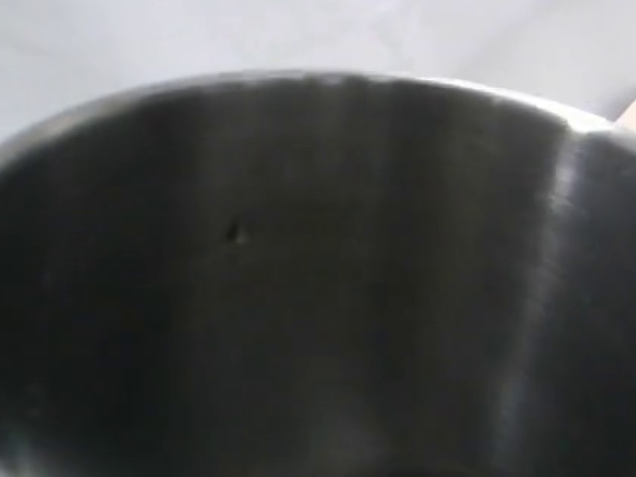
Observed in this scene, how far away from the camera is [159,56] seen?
383 millimetres

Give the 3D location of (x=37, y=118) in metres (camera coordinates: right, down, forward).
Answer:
(-0.131, -0.056, 0.357)

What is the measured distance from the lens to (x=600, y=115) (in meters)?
0.556

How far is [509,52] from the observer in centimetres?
50.1

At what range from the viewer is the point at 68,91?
14.29 inches

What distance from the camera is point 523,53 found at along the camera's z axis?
508 millimetres

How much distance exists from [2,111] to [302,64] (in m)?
0.159

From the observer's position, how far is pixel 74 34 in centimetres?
36.2

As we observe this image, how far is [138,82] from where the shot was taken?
0.379m

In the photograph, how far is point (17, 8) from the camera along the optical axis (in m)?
0.349

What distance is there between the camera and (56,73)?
1.179 feet

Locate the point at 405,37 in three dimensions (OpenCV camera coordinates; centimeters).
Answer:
(5.4, -12.5, 45.8)

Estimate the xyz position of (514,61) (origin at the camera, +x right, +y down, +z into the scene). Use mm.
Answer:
(135, -122, 505)
